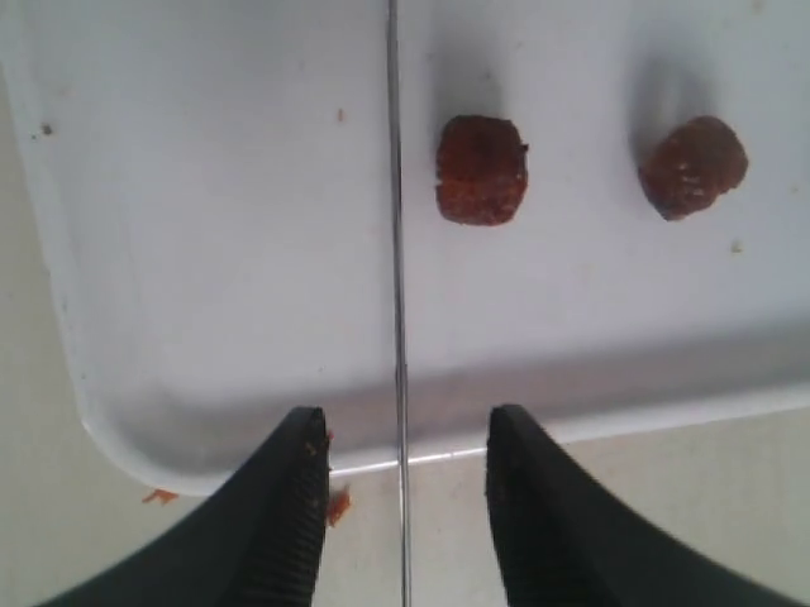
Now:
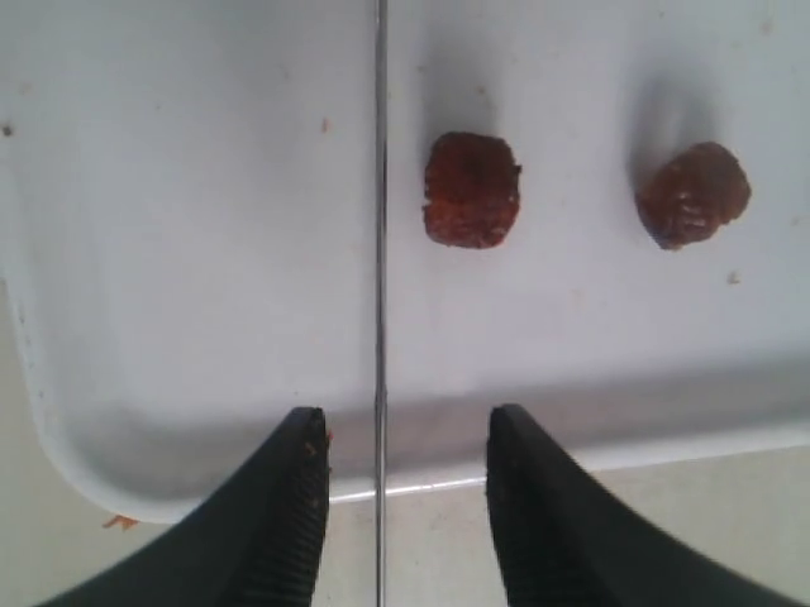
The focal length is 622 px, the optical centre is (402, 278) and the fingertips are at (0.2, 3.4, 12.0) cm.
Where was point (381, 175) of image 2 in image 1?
[395, 159]
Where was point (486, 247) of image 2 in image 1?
[497, 223]
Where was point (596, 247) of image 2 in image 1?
[602, 220]
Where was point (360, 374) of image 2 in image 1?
[380, 351]
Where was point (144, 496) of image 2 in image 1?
[182, 470]
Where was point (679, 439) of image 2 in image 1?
[686, 402]
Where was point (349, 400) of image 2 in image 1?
[370, 375]
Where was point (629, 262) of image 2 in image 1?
[634, 233]
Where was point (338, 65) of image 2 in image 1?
[351, 57]
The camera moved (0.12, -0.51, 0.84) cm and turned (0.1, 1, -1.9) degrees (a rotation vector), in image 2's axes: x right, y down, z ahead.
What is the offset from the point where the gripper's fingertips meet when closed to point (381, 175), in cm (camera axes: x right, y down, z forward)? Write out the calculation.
In image 1: (395, 159)
Lens distortion: small
With the camera's turn undone = (395, 159) rotated by (-0.1, -1, 1.9) degrees = (388, 160)
Shift in y = 160 - 175 = -15 px
Pixels from centre = 160 - 278 = -118 px
Depth = (focal length * move down - pixels from centre * move ahead) / shift = (622 * (-0.51) - (-118) * 0.84) / (-15) = (-317.22 - (-99.12)) / (-15) = -218.1 / (-15) = 14.5 cm
Right of the camera = (x - centre x) * depth / focal length = (381 - 402) * 14.5 / 622 = -0.5 cm
Down from the camera = (y - centre y) * depth / focal length = (175 - 278) * 14.5 / 622 = -2.4 cm
Offset = (right, down, depth) - fingertips = (-0.5, -2.4, 14.5) - (0.2, 3.4, 12.0) = (-0.7, -5.8, 2.5) cm
Between the fingers? no
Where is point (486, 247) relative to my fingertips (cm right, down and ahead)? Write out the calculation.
In image 1: (497, 223)
Lens distortion: small
With the camera's turn undone = (497, 223) rotated by (-0.1, -1, 1.9) degrees = (488, 227)
Shift in y = 227 - 247 = -20 px
Pixels from centre = 227 - 278 = -51 px
Depth = (focal length * move down - pixels from centre * move ahead) / shift = (622 * (-0.51) - (-51) * 0.84) / (-20) = (-317.22 - (-42.84)) / (-20) = -274.38 / (-20) = 13.7 cm
Right of the camera = (x - centre x) * depth / focal length = (486 - 402) * 13.7 / 622 = 1.9 cm
Down from the camera = (y - centre y) * depth / focal length = (247 - 278) * 13.7 / 622 = -0.7 cm
Offset = (right, down, depth) - fingertips = (1.9, -0.7, 13.7) - (0.2, 3.4, 12.0) = (1.7, -4.1, 1.7) cm
Between the fingers? no
